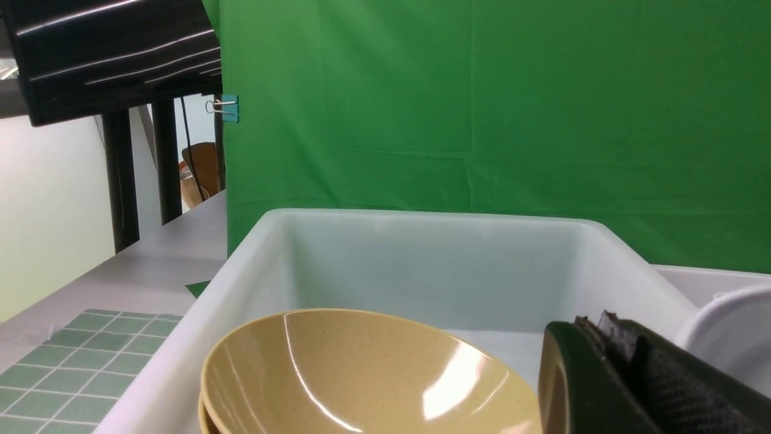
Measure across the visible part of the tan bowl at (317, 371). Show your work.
Actual span ≈ 21.4 cm
Edges: (202, 371), (512, 371)
Apparent span = 512 - 202 = 310 px
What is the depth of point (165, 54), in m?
0.925
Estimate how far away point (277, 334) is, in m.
0.425
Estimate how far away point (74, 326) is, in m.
0.702
